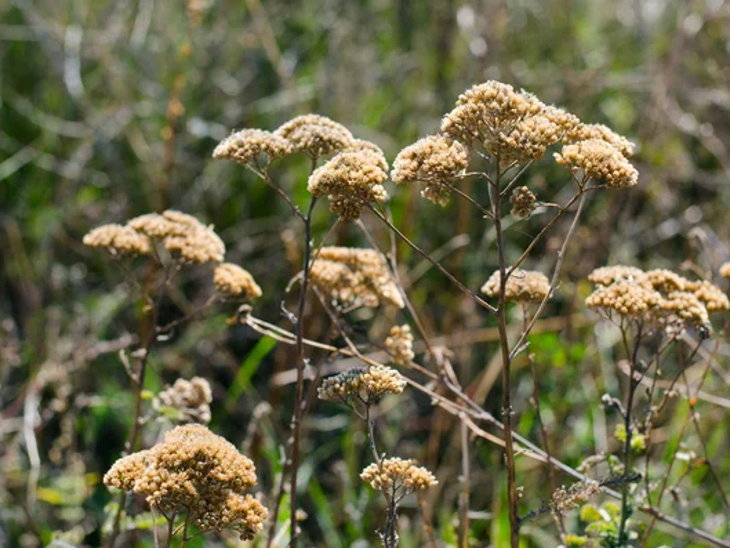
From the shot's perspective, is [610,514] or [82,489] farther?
[82,489]

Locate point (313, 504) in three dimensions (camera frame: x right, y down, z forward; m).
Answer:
(-0.25, 1.13, 4.50)

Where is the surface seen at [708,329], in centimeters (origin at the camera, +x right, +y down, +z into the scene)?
(94, 15, 252)

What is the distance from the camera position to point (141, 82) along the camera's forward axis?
6.14 m

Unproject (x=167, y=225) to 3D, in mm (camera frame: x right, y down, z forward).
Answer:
(-587, -144, 2723)

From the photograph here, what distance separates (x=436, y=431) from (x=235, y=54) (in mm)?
3534

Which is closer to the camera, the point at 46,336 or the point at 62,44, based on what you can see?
the point at 46,336

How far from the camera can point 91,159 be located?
6086 mm

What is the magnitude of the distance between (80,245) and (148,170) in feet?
1.96

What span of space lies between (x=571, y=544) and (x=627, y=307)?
68 centimetres

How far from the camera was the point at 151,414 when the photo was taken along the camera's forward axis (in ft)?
9.58

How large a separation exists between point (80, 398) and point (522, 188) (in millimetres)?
2059

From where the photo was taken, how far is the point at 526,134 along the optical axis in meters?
2.08

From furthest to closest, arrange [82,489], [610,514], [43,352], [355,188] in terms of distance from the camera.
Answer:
[43,352] → [82,489] → [610,514] → [355,188]

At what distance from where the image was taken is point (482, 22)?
5541 mm

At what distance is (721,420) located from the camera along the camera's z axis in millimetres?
4840

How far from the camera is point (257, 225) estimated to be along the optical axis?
559 centimetres

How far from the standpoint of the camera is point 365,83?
6.13 m

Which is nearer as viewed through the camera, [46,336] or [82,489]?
[82,489]

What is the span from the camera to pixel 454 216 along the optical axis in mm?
5767

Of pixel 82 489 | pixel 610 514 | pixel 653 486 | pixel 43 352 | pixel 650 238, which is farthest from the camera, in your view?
pixel 650 238

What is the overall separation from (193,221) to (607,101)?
4433mm

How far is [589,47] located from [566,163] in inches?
209
